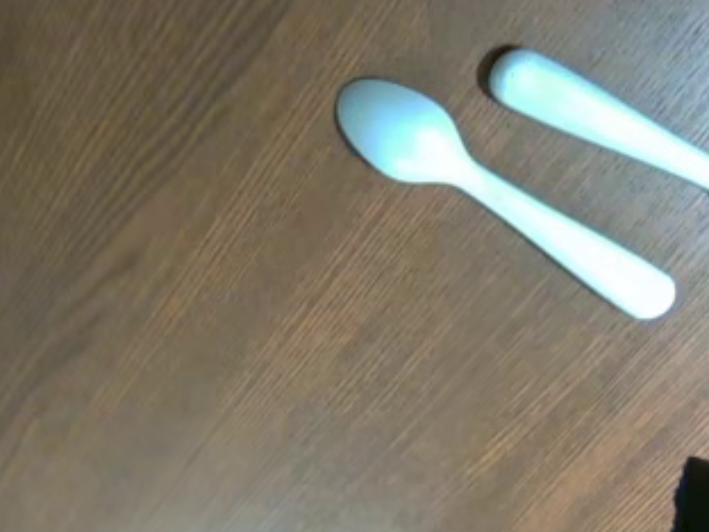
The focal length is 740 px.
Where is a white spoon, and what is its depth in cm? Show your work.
Location: (403, 135)
Edges: (339, 96), (674, 297)
Size in pixels = √((674 - 339)² + (297 - 96)²) = 391 px
True size ≈ 16.0 cm
Depth = focal length · true size / size in pixels = 740 · 16.0 / 391 = 30.3 cm
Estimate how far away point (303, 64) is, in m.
0.289
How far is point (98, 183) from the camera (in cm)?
31.4
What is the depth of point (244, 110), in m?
0.297
